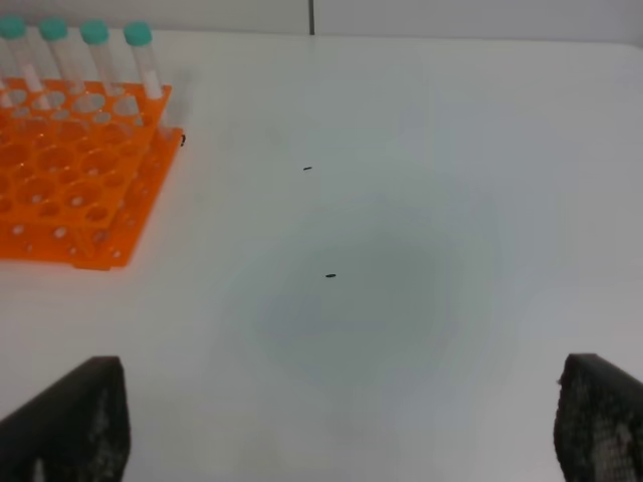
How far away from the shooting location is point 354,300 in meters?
0.45

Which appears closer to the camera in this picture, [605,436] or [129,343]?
[605,436]

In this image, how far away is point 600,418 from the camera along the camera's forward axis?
0.10 m

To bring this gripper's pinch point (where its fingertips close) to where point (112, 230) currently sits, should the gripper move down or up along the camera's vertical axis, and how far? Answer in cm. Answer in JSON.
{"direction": "up", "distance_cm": 4.2}

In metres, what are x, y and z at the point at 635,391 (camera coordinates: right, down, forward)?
(0.052, 0.024, 0.100)

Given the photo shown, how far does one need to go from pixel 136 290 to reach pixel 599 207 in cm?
37.6

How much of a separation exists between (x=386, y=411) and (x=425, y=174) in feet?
0.75

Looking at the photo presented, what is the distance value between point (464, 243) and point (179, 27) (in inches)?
17.37

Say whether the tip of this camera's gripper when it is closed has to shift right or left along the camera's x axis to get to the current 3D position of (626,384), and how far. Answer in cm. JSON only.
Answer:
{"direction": "right", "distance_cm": 4.7}

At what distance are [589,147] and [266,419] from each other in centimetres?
37.6

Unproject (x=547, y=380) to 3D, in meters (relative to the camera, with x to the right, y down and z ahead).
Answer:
(0.149, 0.088, 0.400)

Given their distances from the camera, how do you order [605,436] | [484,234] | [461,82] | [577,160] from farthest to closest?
[461,82] > [577,160] > [484,234] > [605,436]

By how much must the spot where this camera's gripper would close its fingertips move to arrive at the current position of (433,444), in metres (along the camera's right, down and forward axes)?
(0.065, 0.092, 0.254)

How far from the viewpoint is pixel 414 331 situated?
1.404 feet

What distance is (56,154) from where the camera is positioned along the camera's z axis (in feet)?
1.59

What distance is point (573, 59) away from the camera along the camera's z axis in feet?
2.10

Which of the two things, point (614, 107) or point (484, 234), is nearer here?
point (484, 234)

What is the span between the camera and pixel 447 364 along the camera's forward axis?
0.41 meters

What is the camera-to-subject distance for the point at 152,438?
15.10 inches

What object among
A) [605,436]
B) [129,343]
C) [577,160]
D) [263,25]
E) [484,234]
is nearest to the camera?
[605,436]

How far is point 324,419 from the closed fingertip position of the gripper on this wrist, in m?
0.28

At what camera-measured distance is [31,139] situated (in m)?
0.49

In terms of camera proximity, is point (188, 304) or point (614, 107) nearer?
point (188, 304)

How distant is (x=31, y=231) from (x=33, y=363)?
0.10 meters

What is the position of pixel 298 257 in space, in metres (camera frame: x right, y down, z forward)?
(-0.016, 0.010, 0.477)

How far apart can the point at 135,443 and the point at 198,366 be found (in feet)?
0.21

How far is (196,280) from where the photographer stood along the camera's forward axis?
46.5cm
